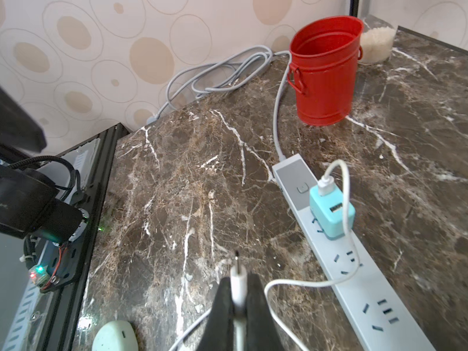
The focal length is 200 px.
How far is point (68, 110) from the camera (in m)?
0.528
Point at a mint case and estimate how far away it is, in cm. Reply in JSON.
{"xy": [115, 336], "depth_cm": 23.0}
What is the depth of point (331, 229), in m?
0.184
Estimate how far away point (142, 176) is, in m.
0.417
